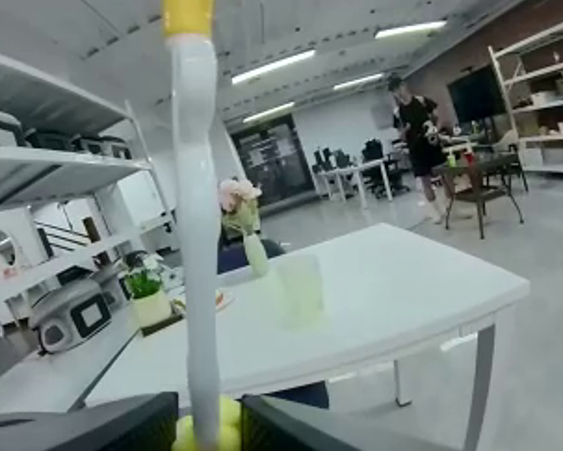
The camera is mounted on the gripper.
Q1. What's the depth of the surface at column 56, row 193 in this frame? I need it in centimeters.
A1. I'd estimate 141.6 cm.

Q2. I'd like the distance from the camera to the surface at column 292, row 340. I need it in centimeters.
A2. Maybe 45.1 cm.

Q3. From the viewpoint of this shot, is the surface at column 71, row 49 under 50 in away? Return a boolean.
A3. False

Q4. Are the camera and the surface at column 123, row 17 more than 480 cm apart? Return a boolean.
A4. False

